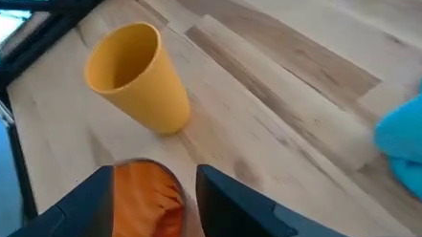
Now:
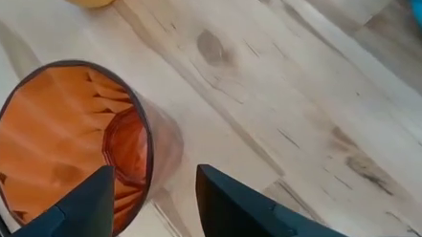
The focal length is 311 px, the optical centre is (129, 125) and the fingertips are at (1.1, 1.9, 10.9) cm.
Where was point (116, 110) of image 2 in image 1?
[166, 206]
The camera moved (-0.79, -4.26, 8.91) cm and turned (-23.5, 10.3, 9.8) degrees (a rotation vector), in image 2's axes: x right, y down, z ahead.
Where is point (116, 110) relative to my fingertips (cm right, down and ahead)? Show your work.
Same point in image 1: (166, 206)
Lens distortion: small
Corrected for the turn = (166, 206) rotated by (23.5, -10.3, -9.8) degrees = (111, 74)
Shift in y = 74 − 110 = -36 px
Pixels from centre = 74 − 125 = -51 px
Depth = (focal length × move down − pixels from centre × move ahead) / shift = (311 × (-4.26) − (-51) × 8.91) / (-36) = (-1324.86 − (-454.41)) / (-36) = -870.45 / (-36) = 24.2 cm
Right of the camera = (x − centre x) × depth / focal length = (116 − 129) × 24.2 / 311 = -1.0 cm
Down from the camera = (y − centre y) × depth / focal length = (110 − 125) × 24.2 / 311 = -1.2 cm
Offset = (right, down, depth) − fingertips = (-1.0, -1.2, 24.2) − (1.1, 1.9, 10.9) = (-2.1, -3.1, 13.3) cm
Between the fingers? no
